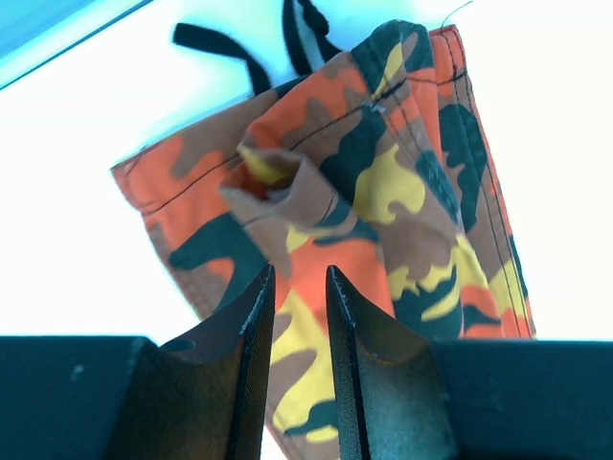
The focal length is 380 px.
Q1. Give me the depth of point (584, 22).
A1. About 196 mm

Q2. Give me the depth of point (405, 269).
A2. About 190 mm

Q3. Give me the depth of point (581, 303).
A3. About 255 mm

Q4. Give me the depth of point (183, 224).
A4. About 194 mm

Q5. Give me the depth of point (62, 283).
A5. About 202 mm

